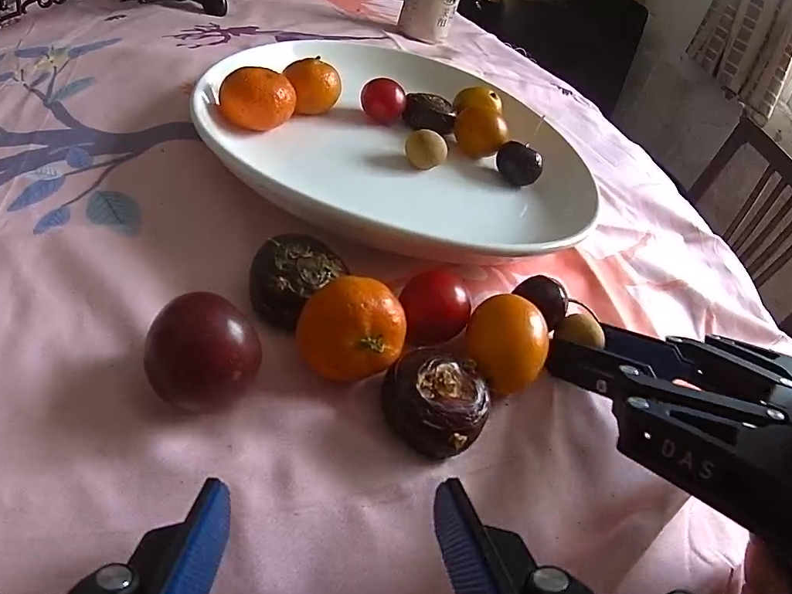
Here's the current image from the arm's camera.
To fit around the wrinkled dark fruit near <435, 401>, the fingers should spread 39 mm.
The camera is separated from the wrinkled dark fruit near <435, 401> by 159 mm.
